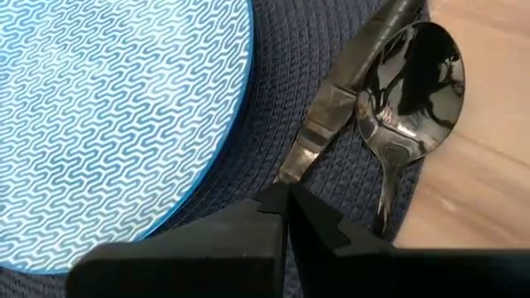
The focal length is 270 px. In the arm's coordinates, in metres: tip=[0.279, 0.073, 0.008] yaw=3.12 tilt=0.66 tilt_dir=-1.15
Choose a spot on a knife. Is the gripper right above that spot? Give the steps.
Knife: pixel (325, 112)
Going straight down, the gripper lands at: (296, 197)
Offset right in the picture: about 0.015 m
Offset up in the picture: about 0.037 m
Picture right, in the arm's axes = (cos(yaw), sin(yaw)) = (cos(3.12), sin(3.12)) = (-1.000, 0.022)
Picture up, in the arm's axes = (-sin(yaw), cos(yaw)) = (-0.022, -1.000)
Move = offset right * picture right + offset up * picture up = 0.015 * (-1.000, 0.022) + 0.037 * (-0.022, -1.000) = (-0.016, -0.037) m
New position = tip + move = (0.279, 0.073) + (-0.016, -0.037) = (0.263, 0.036) m
Distance to move = sqrt((-0.016)^2 + (-0.037)^2) = 0.040 m
Lined up (within 0.02 m)? 0.040 >= 0.02, so no
